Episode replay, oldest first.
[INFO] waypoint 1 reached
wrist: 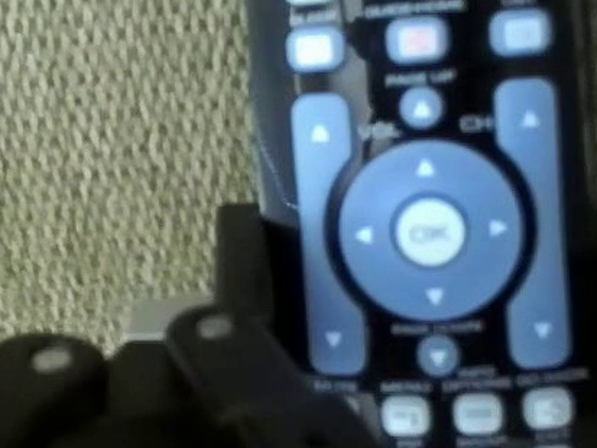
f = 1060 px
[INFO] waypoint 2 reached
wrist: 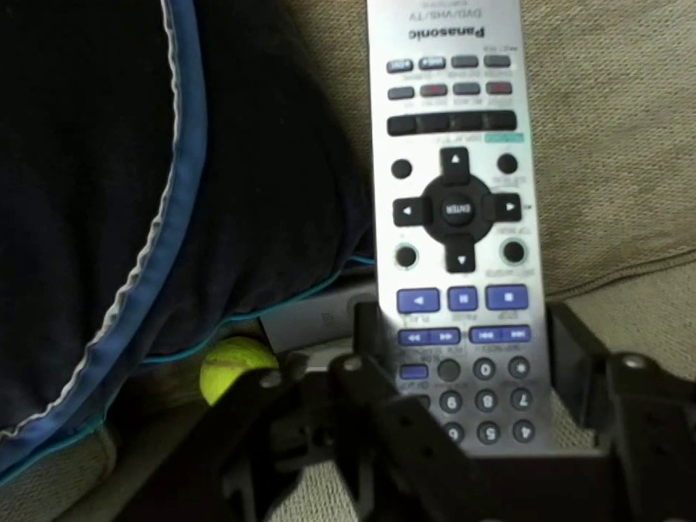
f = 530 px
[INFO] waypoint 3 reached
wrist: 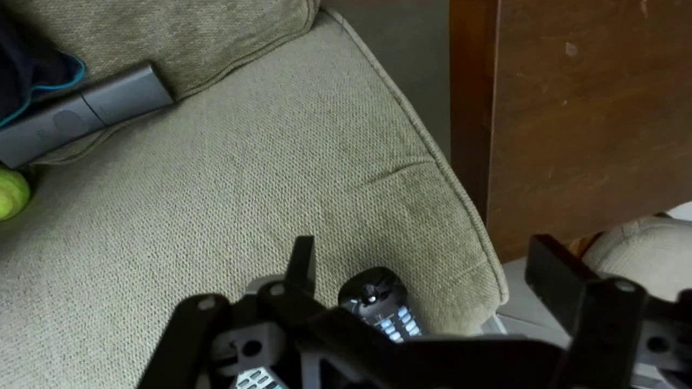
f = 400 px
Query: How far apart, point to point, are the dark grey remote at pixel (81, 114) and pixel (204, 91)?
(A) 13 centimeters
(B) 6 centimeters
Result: (A) 13 centimeters
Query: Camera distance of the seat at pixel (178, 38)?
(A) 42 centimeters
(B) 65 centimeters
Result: (A) 42 centimeters
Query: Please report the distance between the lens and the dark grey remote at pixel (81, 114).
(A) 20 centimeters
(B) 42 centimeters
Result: (B) 42 centimeters
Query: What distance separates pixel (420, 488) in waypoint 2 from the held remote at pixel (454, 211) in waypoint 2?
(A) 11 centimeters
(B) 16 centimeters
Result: (A) 11 centimeters
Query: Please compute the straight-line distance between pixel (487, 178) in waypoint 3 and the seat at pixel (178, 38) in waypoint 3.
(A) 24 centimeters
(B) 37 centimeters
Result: (B) 37 centimeters
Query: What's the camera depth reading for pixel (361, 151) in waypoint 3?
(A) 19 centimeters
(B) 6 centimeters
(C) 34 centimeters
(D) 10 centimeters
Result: (C) 34 centimeters
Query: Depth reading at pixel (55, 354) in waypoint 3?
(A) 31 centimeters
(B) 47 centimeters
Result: (A) 31 centimeters
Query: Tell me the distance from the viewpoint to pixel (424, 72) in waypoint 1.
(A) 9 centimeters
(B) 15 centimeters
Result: (B) 15 centimeters
